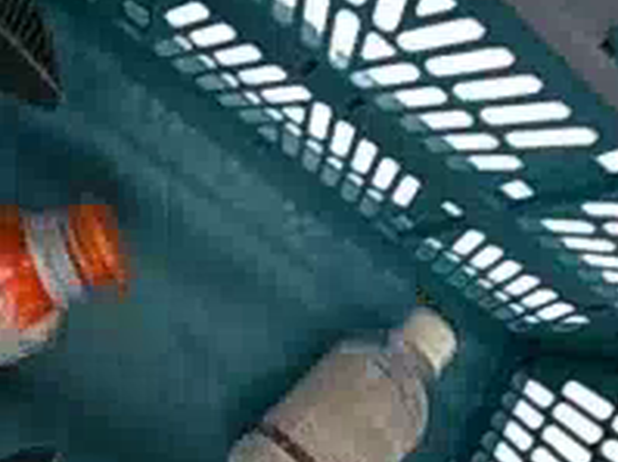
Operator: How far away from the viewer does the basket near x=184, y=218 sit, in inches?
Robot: 14.3 in
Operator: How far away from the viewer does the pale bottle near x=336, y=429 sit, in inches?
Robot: 12.6 in
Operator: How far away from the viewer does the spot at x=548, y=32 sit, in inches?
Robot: 7.6 in
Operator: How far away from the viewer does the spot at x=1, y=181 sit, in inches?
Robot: 13.0 in
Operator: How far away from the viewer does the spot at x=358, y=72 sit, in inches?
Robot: 10.6 in
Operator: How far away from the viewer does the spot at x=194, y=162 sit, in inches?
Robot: 14.5 in
